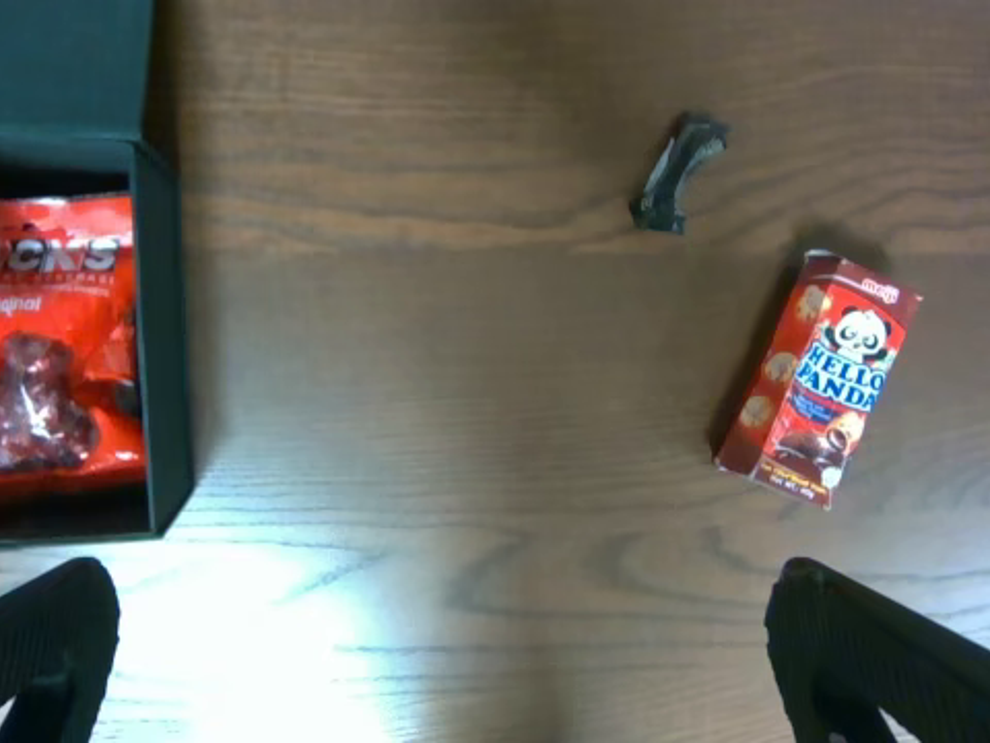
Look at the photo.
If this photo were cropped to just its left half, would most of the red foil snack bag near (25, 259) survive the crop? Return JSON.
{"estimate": "yes"}
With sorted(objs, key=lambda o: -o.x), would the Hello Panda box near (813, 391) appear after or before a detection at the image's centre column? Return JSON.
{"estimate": "before"}
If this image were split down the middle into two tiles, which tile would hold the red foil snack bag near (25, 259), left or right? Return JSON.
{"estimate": "left"}
